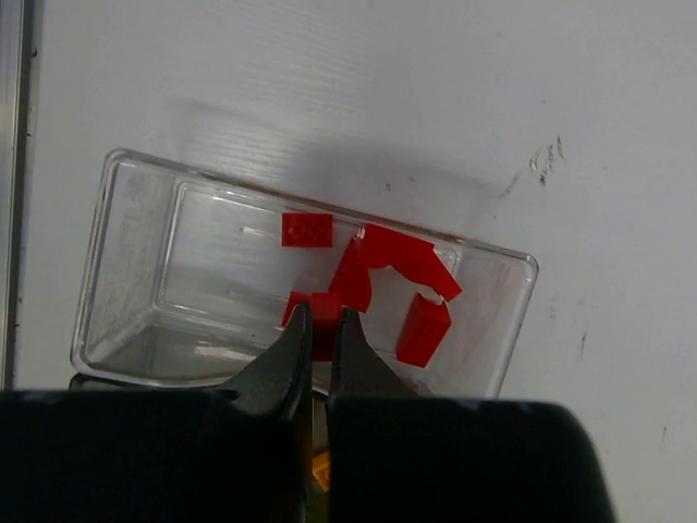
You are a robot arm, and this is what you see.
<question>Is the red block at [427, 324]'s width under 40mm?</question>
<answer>yes</answer>
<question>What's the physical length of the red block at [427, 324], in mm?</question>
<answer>I'd put the red block at [427, 324] at 33mm.</answer>
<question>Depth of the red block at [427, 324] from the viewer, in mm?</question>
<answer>Depth: 212mm.</answer>
